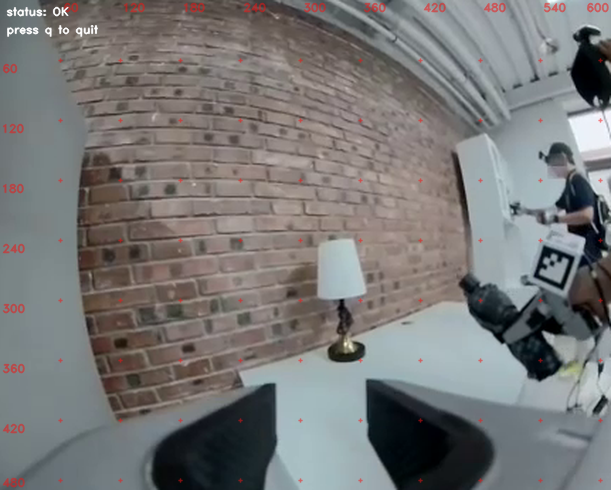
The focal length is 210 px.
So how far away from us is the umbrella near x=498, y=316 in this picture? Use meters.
0.267
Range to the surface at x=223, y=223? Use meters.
0.627
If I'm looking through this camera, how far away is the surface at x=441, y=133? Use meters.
1.451
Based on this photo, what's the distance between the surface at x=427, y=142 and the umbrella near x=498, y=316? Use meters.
1.414
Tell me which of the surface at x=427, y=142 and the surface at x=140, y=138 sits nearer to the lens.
surface at x=140, y=138
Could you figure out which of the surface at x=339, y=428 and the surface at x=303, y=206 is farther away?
surface at x=303, y=206
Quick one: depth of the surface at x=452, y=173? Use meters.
1.446
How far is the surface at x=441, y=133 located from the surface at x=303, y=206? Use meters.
1.480
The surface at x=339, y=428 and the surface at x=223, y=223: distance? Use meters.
0.603
